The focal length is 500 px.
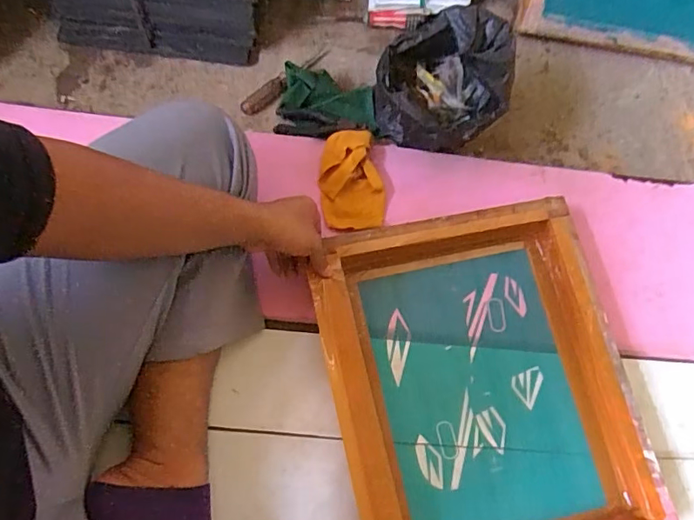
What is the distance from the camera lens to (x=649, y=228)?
748mm

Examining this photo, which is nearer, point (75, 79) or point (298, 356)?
point (298, 356)

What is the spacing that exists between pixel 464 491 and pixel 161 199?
485mm

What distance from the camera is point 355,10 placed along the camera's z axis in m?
0.844

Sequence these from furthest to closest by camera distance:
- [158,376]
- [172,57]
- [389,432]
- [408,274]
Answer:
[172,57] → [408,274] → [389,432] → [158,376]

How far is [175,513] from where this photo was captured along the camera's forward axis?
522 mm

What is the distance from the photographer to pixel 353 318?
2.164ft

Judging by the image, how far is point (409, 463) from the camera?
24.11 inches

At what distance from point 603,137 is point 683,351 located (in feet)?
1.140

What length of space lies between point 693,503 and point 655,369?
173mm

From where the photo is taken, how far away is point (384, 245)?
669mm

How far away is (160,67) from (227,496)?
61.9 centimetres

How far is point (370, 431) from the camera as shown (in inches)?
24.41

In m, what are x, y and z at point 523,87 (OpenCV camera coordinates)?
(0.279, -0.269, 0.830)

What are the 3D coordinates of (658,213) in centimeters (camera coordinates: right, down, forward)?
(45.8, -6.5, 75.5)

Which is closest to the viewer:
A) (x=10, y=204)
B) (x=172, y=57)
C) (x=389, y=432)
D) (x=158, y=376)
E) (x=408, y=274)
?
(x=10, y=204)

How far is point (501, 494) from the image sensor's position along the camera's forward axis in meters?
0.606

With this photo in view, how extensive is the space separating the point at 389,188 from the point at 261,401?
1.140 feet

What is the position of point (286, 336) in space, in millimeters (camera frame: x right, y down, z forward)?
(-81, 104, 659)

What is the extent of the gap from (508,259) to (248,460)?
44.2 cm

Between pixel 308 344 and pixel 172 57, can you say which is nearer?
pixel 308 344

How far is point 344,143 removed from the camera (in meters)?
0.729

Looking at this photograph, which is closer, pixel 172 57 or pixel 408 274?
pixel 408 274
